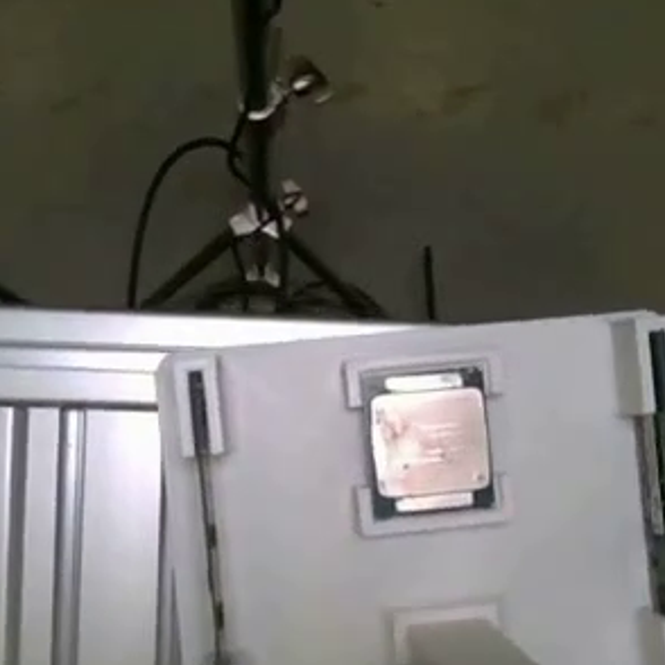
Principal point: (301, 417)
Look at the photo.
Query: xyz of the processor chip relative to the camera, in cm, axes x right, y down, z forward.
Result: [4.6, 0.0, 32.5]
